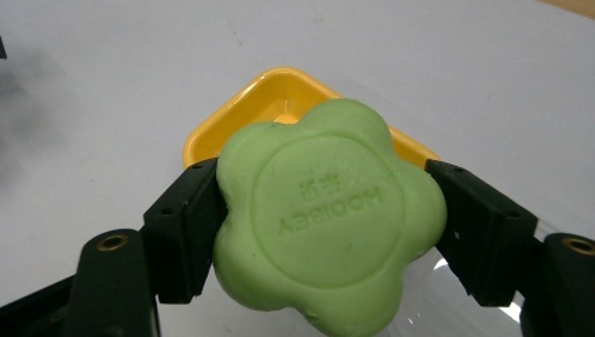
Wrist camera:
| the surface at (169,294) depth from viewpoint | 6.8 centimetres. |
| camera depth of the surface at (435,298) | 15.8 centimetres. |
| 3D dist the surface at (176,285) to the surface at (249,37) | 24.0 centimetres. |
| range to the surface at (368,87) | 22.7 centimetres. |
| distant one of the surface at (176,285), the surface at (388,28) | The surface at (388,28). |
